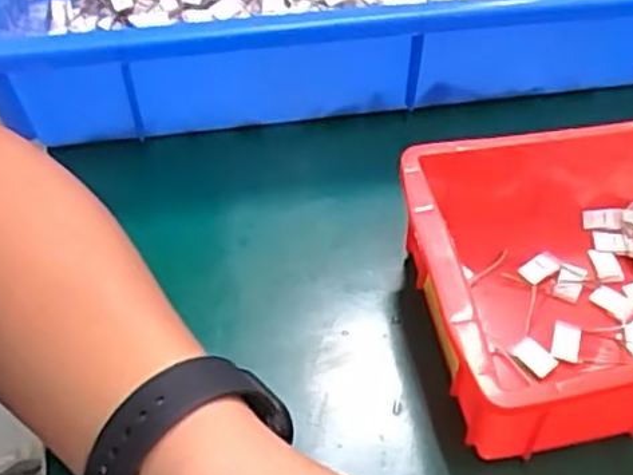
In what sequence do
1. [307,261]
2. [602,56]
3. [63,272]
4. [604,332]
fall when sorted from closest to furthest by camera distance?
[63,272]
[604,332]
[307,261]
[602,56]

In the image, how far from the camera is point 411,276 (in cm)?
37.2

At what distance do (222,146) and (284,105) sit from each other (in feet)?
0.152

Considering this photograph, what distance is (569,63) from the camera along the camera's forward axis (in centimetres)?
42.5

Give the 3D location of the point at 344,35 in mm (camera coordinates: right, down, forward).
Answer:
(14, -97, 376)

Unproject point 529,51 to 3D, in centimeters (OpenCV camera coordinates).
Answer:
(11.4, -10.0, 41.0)

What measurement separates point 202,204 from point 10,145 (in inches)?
3.84

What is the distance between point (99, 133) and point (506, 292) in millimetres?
221

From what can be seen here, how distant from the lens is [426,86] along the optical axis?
1.391ft

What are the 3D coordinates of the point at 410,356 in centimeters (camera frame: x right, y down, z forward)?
(4.2, 5.3, 35.0)

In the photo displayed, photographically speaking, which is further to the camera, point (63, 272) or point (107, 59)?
point (107, 59)

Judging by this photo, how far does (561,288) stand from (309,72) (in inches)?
6.45

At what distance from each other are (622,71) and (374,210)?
174 mm

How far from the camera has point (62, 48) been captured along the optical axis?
1.180 feet

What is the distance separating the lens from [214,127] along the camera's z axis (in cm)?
42.6

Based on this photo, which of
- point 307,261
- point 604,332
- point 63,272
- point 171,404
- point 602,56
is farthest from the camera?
point 602,56

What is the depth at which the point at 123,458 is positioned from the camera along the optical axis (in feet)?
0.833

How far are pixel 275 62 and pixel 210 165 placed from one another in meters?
0.074

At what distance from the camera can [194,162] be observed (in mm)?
433

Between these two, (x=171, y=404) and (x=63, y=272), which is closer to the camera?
(x=171, y=404)

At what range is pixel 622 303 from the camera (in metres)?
0.355

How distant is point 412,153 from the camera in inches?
13.54

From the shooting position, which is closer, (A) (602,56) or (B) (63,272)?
(B) (63,272)
